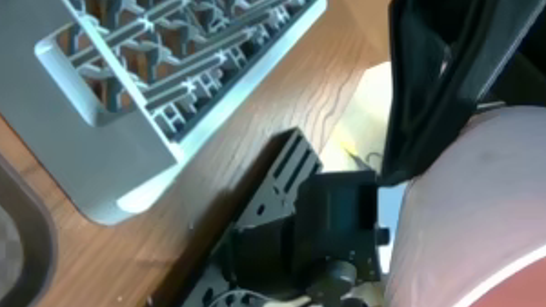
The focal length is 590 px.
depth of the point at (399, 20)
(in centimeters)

It's roughly 16.7 centimeters from the lens.

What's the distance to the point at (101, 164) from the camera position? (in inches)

Around 16.6 inches.

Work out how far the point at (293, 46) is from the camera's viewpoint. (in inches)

The depth is 30.4 inches.

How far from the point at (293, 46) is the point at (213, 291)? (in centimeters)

roughly 37.6 centimeters

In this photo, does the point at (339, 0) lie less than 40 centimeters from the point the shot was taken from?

No

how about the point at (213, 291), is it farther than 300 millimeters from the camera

Yes

